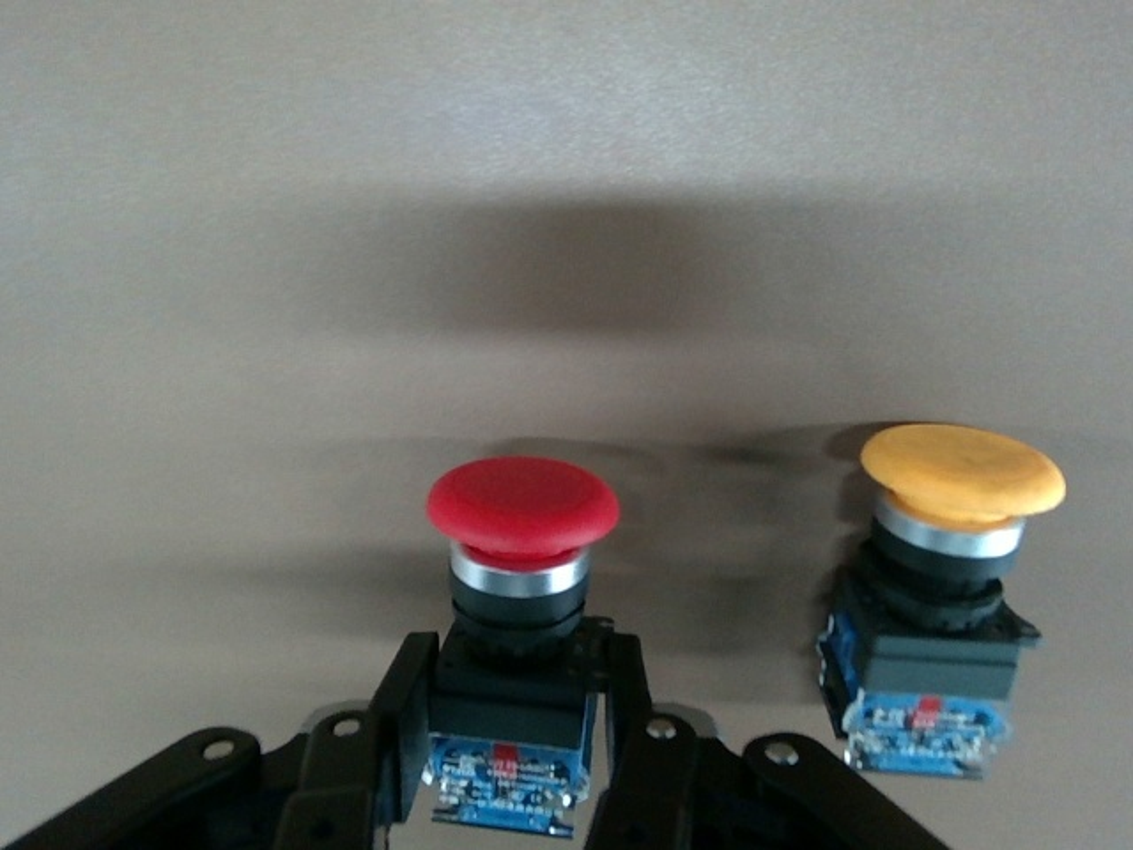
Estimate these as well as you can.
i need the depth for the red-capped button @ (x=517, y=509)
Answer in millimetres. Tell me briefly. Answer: The red-capped button @ (x=517, y=509) lies at roughly 135mm from the camera.
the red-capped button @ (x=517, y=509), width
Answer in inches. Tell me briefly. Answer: For the red-capped button @ (x=517, y=509), the width is 1.5in.
